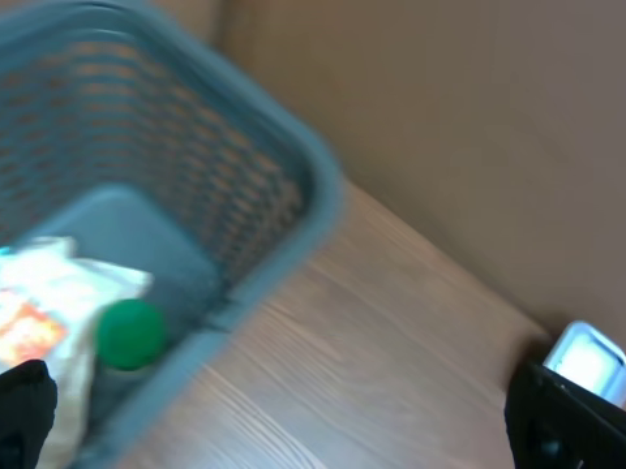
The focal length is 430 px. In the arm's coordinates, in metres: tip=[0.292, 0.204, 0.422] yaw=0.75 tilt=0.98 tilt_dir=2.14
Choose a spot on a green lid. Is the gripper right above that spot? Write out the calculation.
Green lid: pixel (131, 338)
Where the gripper would land: (156, 447)
Offset right in the picture ≈ -0.041 m
Offset up in the picture ≈ 0.088 m
Picture right, in the arm's axes = (cos(yaw), sin(yaw)) = (cos(0.75), sin(0.75)) = (0.732, 0.682)
Picture up, in the arm's axes = (-sin(yaw), cos(yaw)) = (-0.682, 0.732)
Move = offset right · picture right + offset up · picture up = -0.041 · (0.732, 0.682) + 0.088 · (-0.682, 0.732) = (-0.090, 0.036) m
Target = tip + move = (0.292, 0.204) + (-0.090, 0.036) = (0.202, 0.240) m
Length of the move = √((-0.090)² + 0.036²) = 0.097 m
Lined up (within 0.02 m)? 0.097 ≥ 0.02, so no
